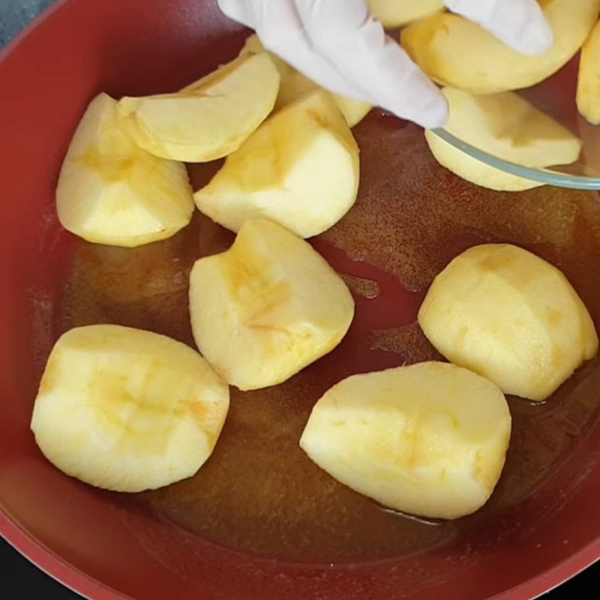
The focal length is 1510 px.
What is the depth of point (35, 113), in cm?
55.9
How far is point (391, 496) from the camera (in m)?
0.508
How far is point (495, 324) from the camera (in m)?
0.519
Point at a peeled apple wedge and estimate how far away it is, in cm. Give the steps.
Pixel: (414, 437)
Edges: (306, 428), (507, 446)
Span in pixels = sqrt((507 - 306)^2 + (446 - 428)^2) = 202 px
Real span ≈ 6.7 cm
Distance from the camera = focal length * real span / span in pixels = 1510 * 6.7 / 202 = 50.1 cm
